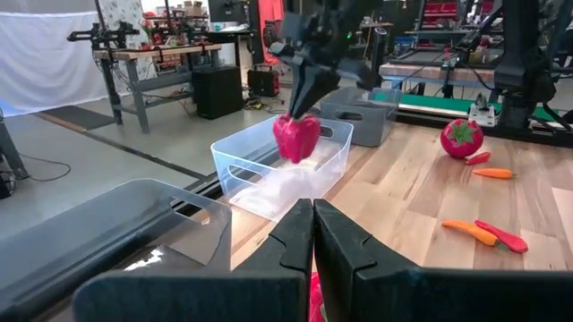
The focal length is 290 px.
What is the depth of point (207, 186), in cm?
41.8
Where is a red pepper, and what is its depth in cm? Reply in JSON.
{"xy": [295, 137], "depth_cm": 42.5}
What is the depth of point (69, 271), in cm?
26.9
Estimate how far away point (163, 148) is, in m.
2.896
